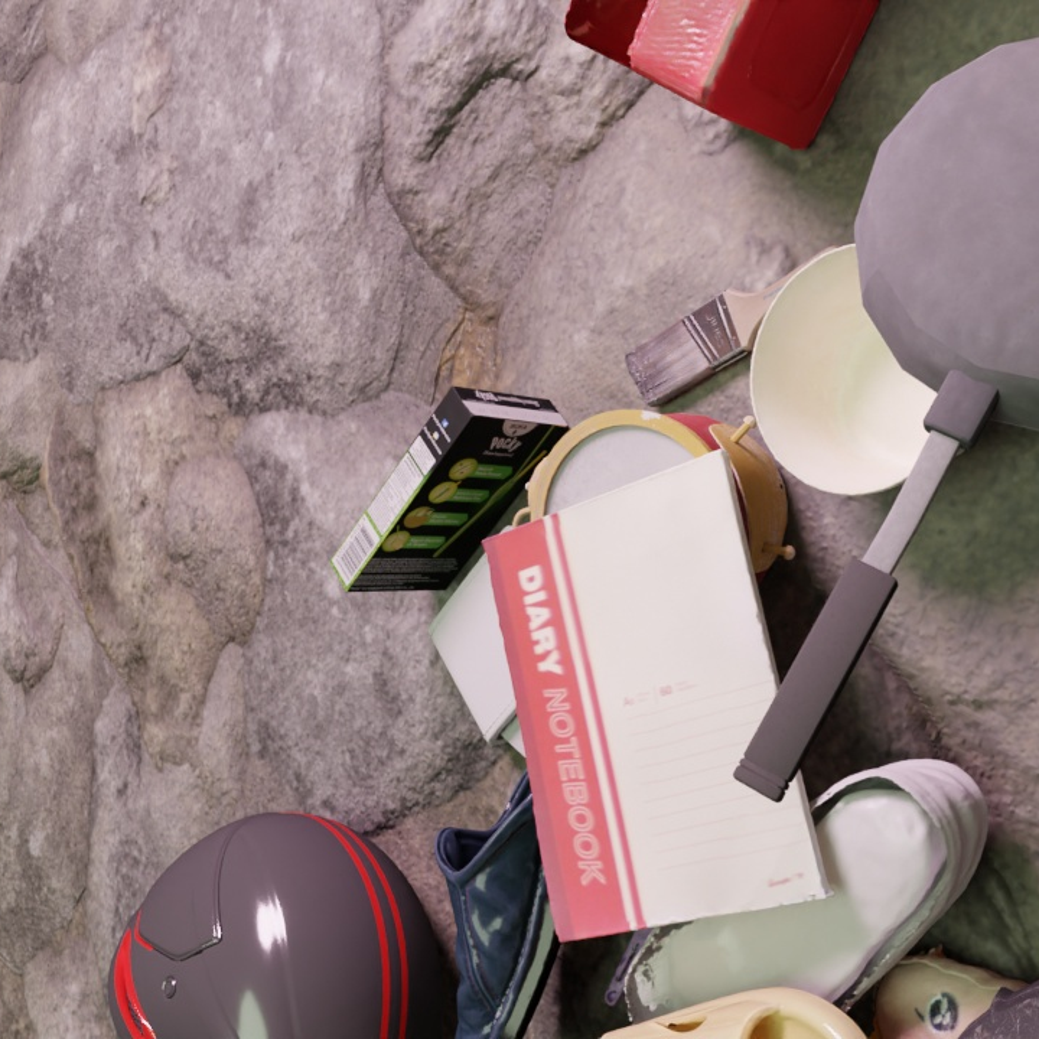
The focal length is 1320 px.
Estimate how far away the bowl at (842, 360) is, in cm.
62.5
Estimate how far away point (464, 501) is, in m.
0.790
